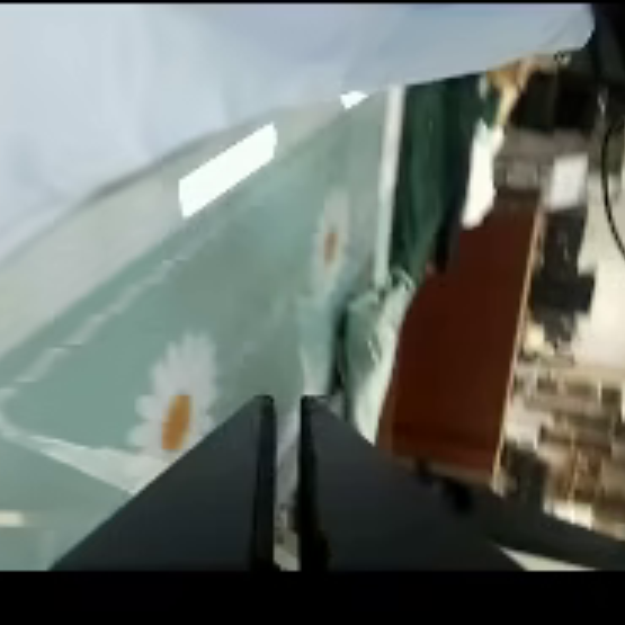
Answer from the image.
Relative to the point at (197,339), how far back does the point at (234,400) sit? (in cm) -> 8.5 cm
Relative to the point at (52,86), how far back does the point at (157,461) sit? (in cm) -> 16.8 cm
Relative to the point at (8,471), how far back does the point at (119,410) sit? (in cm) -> 8.6 cm
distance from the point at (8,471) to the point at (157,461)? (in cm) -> 14.9 cm
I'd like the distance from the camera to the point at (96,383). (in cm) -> 40.7 cm
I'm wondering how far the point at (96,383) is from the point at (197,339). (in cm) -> 11.7 cm
